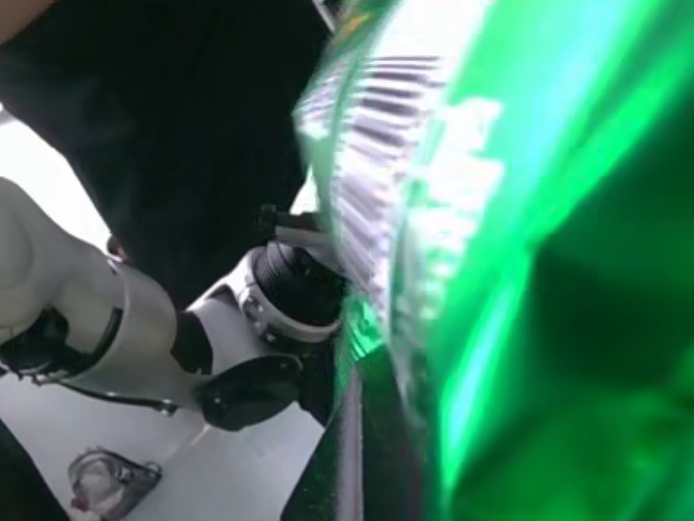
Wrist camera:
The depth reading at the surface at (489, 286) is 0.067 meters.
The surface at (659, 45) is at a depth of 0.053 meters.
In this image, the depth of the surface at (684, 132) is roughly 0.051 meters.
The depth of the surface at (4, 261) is 0.285 meters.
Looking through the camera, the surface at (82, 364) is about 0.331 meters away.
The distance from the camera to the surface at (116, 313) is 0.338 meters.
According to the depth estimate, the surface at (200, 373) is 0.392 meters from the camera.
